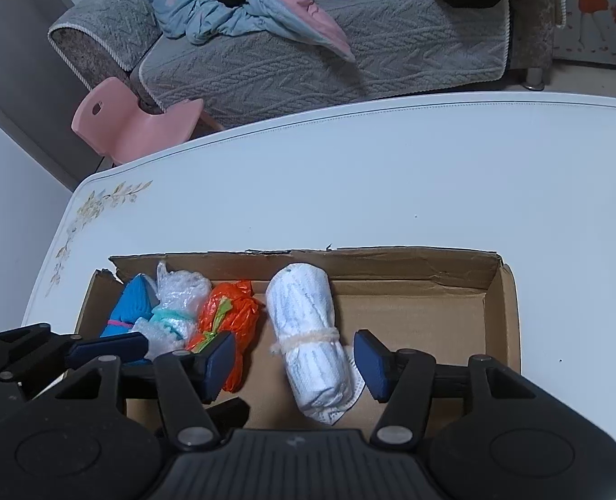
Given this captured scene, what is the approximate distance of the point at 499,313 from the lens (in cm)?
14.0

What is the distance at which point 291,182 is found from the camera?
0.275 meters

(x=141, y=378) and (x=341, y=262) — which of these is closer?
(x=141, y=378)

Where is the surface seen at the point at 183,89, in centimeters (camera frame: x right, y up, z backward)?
(-36.1, 47.3, -85.7)

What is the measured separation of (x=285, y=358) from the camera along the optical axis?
166 millimetres

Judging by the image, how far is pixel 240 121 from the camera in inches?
37.39

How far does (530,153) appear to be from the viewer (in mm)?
214

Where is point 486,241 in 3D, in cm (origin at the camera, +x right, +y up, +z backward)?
(11.6, 0.5, -19.7)

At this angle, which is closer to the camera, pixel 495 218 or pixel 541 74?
pixel 495 218

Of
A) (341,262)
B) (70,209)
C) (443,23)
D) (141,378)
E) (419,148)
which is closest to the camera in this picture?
(141,378)

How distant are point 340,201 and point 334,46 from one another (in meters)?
0.625

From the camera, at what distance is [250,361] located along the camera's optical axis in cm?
20.1

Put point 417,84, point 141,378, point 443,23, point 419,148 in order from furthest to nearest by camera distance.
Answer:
point 417,84 → point 443,23 → point 419,148 → point 141,378

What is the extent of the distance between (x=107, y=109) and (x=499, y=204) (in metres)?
0.949

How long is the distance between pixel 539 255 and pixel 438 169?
99mm

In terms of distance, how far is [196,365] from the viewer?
0.089 metres

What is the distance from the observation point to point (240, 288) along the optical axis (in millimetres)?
207

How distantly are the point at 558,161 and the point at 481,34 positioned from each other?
2.209ft

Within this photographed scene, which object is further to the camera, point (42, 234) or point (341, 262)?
point (42, 234)

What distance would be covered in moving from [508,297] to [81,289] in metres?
0.380

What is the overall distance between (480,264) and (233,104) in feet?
2.978

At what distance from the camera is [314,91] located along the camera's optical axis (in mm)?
850

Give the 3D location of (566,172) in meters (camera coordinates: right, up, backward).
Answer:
(0.199, 0.059, -0.195)
